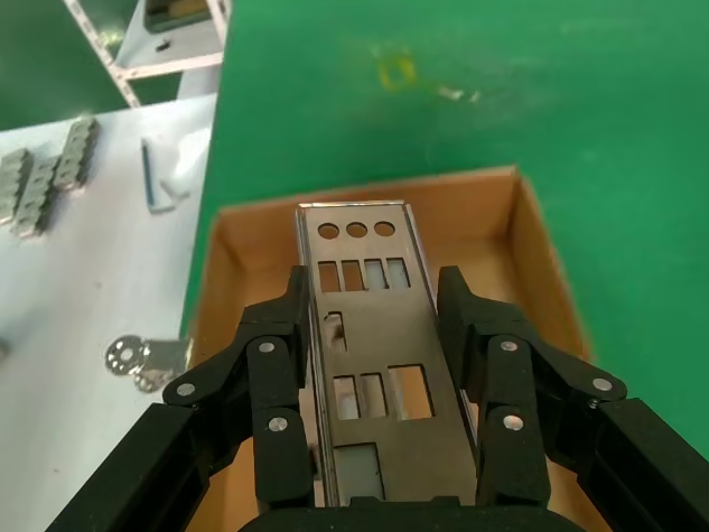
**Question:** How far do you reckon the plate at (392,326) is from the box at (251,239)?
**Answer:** Best guess: 16 cm.

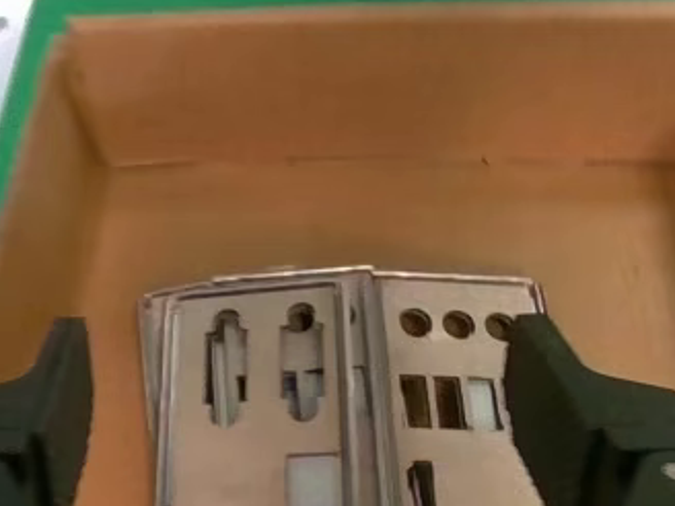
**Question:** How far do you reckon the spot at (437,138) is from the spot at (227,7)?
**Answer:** Best guess: 10 cm.

